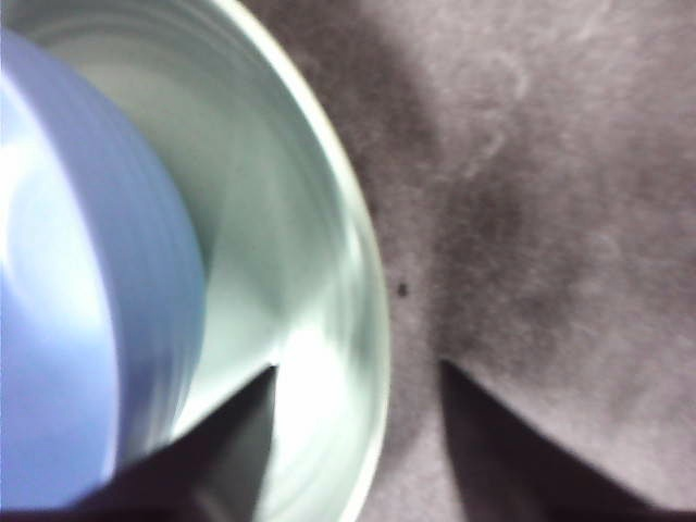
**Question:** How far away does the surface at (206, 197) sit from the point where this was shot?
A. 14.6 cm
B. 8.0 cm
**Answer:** A

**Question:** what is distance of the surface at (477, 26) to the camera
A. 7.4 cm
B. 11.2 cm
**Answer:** B

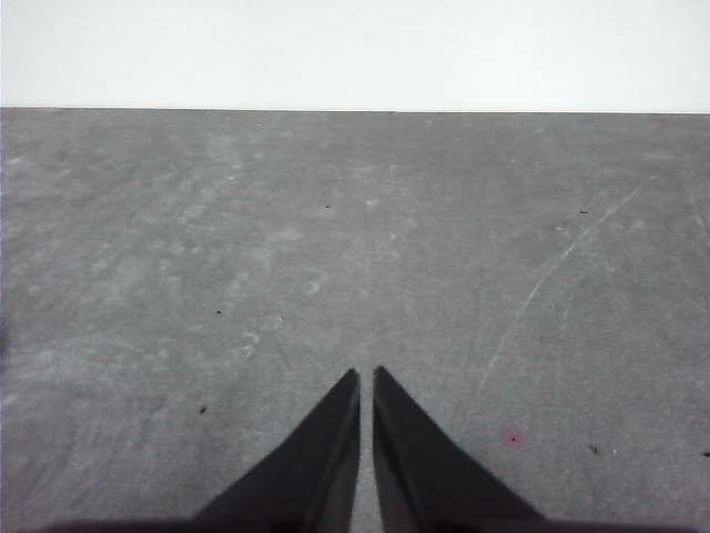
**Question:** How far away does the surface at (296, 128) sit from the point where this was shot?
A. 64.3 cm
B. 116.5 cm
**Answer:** A

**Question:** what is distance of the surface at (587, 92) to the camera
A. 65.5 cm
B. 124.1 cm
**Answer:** A

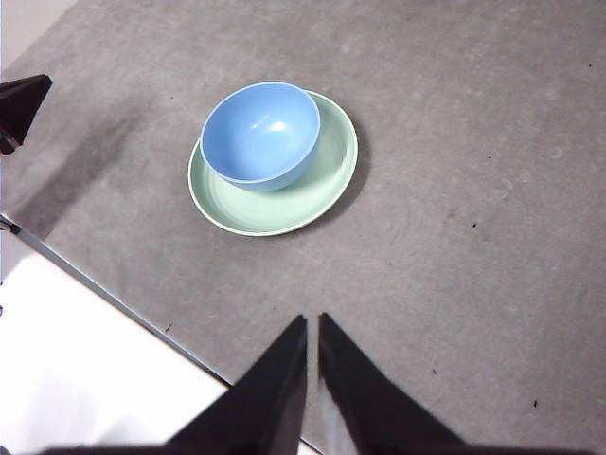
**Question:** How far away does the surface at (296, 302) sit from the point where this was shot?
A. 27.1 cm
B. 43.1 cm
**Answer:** B

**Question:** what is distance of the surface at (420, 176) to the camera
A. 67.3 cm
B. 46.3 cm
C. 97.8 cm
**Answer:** B

